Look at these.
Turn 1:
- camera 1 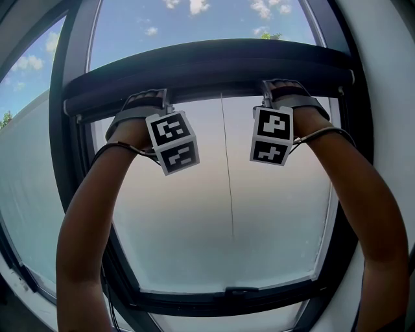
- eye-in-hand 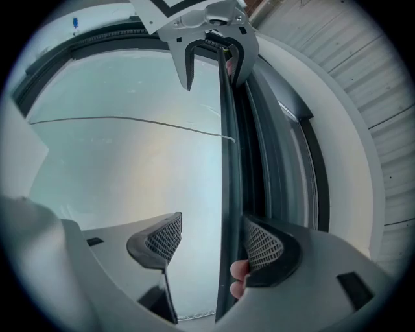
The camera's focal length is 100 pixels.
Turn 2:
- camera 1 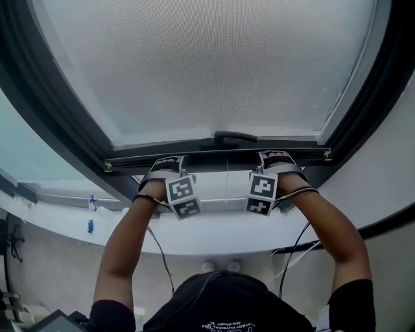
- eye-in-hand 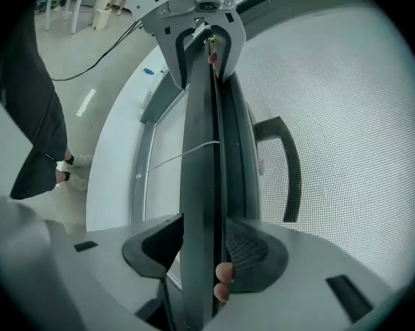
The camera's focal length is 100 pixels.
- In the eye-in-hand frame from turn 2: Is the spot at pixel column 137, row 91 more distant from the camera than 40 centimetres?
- yes
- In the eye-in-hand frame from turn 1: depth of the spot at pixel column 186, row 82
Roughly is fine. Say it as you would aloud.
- fourteen centimetres
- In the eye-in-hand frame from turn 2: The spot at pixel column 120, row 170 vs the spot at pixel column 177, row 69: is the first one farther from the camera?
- yes
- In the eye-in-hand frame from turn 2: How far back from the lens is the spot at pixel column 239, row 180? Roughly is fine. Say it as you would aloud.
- eleven centimetres
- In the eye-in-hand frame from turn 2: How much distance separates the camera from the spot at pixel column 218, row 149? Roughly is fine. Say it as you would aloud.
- twelve centimetres
